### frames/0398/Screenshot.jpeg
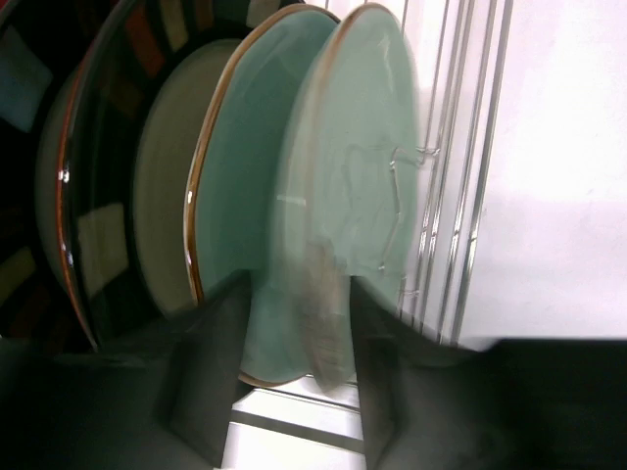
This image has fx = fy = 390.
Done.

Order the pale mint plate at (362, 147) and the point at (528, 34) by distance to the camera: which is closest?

pale mint plate at (362, 147)

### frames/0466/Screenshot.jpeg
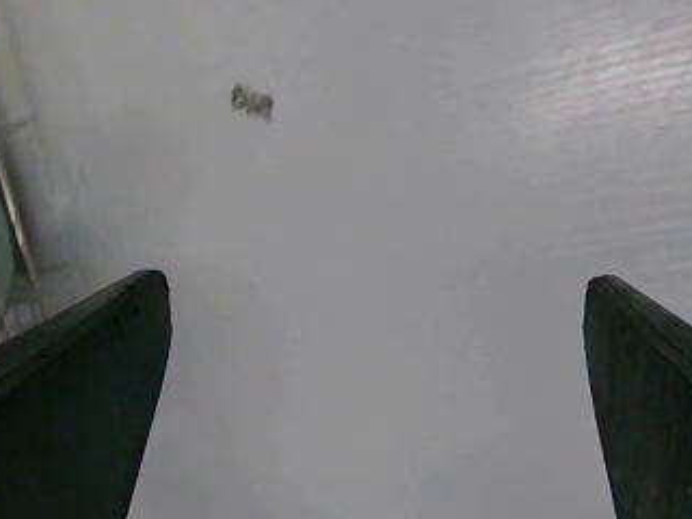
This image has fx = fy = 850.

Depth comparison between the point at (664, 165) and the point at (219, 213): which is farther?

point at (219, 213)

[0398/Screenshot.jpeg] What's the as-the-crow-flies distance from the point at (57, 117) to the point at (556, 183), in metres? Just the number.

0.322

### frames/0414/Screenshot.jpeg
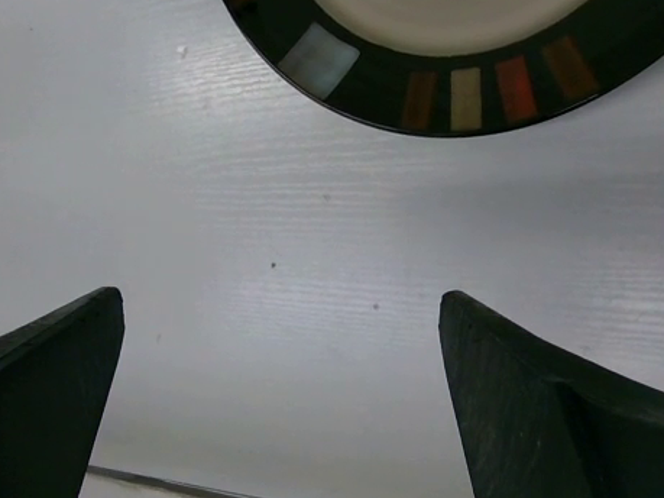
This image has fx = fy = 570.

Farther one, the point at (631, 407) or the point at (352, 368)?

point at (352, 368)

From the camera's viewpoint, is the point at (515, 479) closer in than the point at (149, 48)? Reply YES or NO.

YES.

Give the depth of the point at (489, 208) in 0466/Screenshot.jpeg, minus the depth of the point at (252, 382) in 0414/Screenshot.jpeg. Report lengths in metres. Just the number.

-0.049

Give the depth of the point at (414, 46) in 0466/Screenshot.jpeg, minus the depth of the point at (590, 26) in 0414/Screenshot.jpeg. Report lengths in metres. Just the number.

0.081

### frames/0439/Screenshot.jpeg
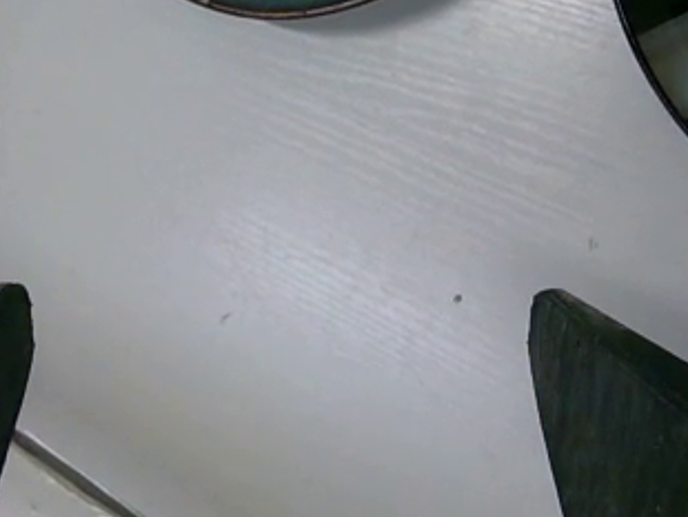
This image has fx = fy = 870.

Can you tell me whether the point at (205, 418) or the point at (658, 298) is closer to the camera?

point at (658, 298)

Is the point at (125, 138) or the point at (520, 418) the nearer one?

point at (520, 418)

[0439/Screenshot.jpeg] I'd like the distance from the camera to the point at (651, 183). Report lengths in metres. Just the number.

0.274

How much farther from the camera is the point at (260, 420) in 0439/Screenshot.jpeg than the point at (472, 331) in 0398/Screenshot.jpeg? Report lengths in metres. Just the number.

0.052

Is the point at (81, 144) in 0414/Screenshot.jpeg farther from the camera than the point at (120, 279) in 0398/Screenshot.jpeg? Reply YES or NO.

YES.

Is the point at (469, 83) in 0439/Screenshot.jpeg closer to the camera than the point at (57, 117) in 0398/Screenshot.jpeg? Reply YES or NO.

NO.

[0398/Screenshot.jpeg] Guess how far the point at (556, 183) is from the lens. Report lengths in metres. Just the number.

0.294

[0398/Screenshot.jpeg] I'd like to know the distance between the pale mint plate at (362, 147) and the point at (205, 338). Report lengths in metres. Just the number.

0.139

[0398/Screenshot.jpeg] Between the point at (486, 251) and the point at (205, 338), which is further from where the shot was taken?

point at (486, 251)

